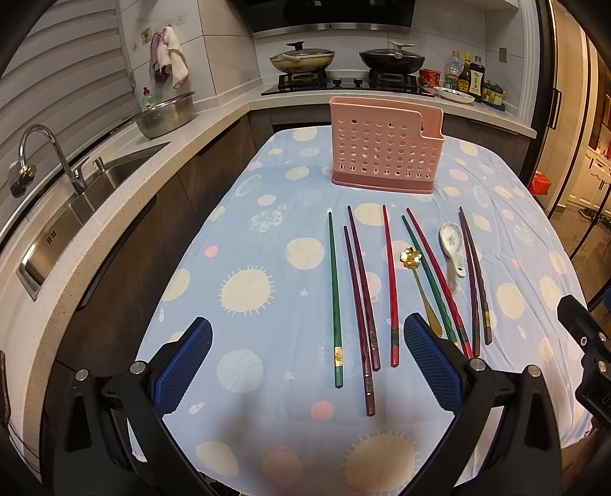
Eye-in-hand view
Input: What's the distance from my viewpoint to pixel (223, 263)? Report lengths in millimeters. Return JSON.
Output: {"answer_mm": 300}
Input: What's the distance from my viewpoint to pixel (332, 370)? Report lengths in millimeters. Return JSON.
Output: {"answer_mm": 198}
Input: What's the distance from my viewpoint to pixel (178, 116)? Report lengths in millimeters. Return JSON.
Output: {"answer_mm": 669}
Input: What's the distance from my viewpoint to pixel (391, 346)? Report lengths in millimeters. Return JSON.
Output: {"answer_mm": 205}
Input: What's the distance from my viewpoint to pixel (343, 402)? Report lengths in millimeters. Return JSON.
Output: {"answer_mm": 175}
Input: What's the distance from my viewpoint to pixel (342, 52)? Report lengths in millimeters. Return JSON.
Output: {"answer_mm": 1006}
